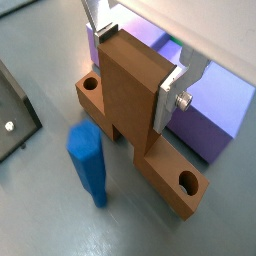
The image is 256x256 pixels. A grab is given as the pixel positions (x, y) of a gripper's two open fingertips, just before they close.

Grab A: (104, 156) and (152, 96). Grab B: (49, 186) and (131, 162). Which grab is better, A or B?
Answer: B

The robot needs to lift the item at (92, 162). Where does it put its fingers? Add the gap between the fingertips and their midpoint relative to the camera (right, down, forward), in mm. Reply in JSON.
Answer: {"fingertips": [[62, 181], [117, 152]], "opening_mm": 45, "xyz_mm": [-27, 23, 122]}

